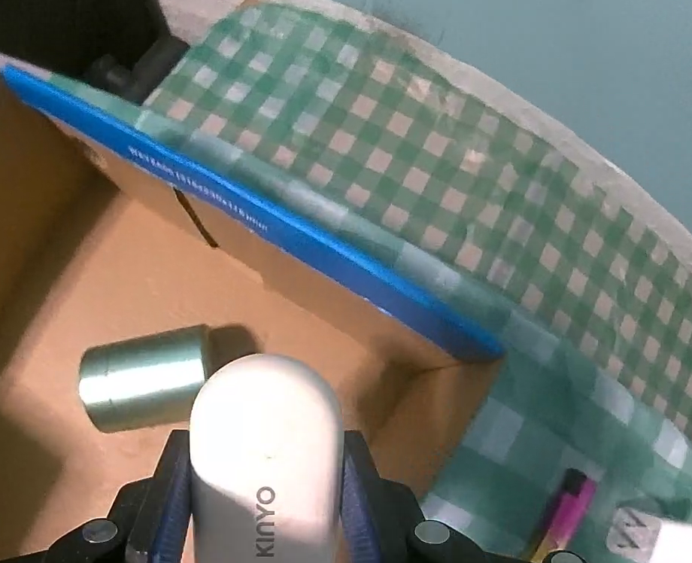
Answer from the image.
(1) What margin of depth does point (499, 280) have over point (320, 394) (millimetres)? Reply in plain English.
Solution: Depth difference is 488mm.
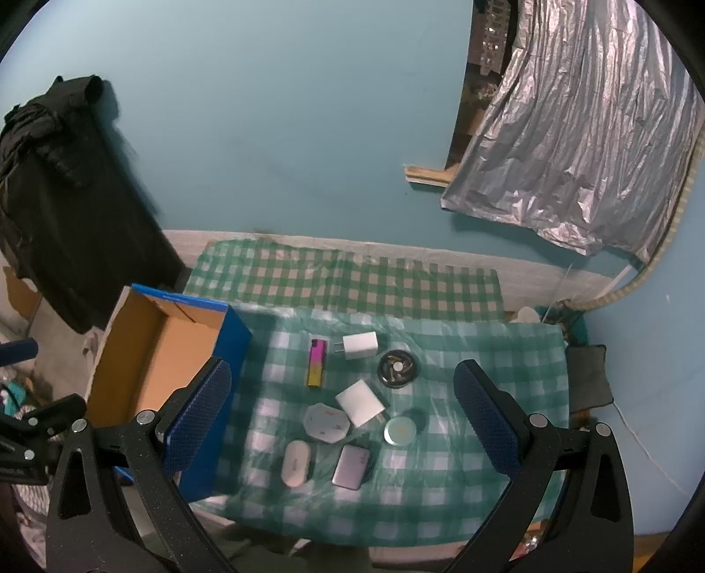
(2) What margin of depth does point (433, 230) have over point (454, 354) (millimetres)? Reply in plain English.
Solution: Depth difference is 401mm.
